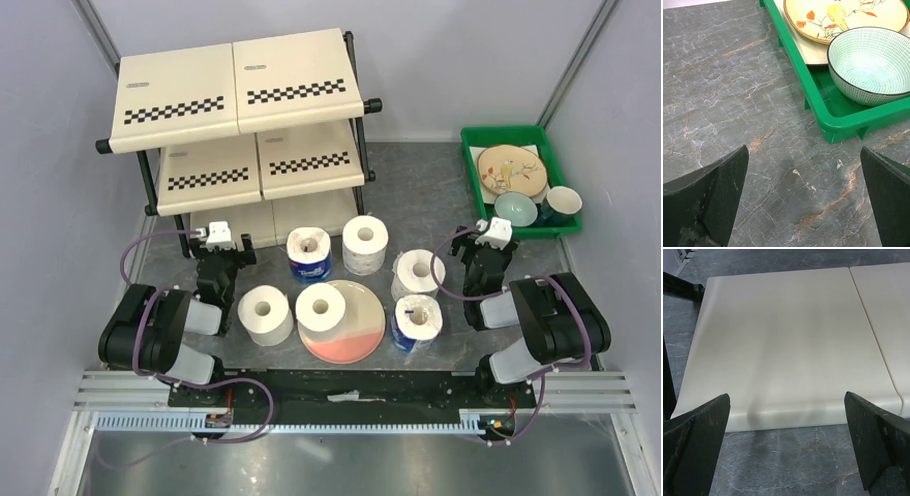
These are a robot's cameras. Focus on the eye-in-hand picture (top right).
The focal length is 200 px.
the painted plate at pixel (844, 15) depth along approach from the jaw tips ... 27 cm
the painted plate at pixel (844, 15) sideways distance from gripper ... right: 7 cm
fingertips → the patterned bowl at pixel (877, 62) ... 18 cm
